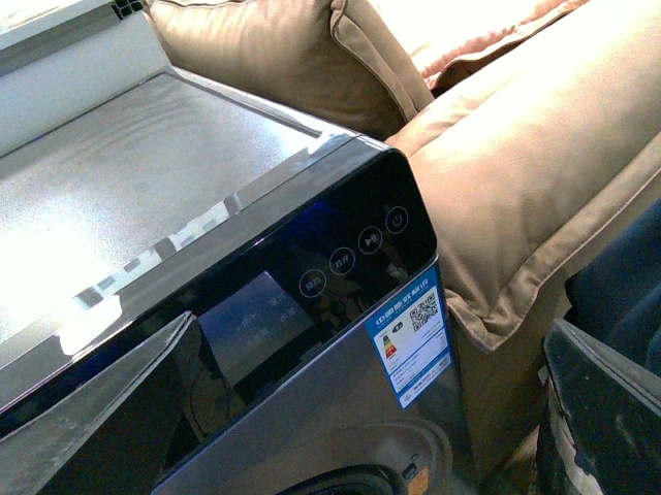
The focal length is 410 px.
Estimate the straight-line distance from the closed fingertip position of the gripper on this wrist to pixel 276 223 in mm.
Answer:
143

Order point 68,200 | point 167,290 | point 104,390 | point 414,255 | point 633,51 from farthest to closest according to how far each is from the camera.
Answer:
point 633,51, point 68,200, point 414,255, point 167,290, point 104,390

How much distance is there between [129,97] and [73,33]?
0.312ft

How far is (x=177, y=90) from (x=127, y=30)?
0.14 m

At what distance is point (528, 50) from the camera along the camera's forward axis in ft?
2.00

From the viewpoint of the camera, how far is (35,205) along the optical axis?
38.9 cm

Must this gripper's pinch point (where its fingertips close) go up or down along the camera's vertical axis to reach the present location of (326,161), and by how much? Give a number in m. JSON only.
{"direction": "up", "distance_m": 0.078}

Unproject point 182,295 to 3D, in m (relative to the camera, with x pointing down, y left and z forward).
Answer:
(0.022, 0.078, 0.217)

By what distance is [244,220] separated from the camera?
0.25 meters

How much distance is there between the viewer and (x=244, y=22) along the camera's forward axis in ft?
2.07

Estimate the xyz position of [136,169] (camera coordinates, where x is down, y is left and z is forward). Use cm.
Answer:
(-7.7, 17.6, 37.5)

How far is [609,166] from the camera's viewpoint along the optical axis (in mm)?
440

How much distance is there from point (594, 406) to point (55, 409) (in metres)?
0.10

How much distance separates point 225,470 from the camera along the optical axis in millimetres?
274

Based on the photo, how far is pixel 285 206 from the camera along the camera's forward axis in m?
0.24

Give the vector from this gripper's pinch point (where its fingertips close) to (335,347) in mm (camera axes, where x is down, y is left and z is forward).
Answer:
(46, 7, 182)

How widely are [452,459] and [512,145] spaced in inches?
15.89

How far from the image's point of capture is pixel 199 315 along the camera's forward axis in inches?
8.86

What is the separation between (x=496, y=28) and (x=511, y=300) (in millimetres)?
625

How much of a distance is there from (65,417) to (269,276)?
174mm

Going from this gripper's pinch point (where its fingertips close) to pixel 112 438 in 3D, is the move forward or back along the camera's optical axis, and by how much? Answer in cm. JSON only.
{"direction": "back", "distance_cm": 3.3}

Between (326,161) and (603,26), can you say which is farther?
(603,26)

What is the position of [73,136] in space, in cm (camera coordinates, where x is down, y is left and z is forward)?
(-14.9, 32.5, 51.8)

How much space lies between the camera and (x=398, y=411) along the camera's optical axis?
0.38m

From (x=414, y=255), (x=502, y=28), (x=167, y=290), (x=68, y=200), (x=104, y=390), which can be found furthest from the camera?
(x=502, y=28)

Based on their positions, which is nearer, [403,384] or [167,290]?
[167,290]

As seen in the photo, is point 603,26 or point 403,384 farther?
point 603,26
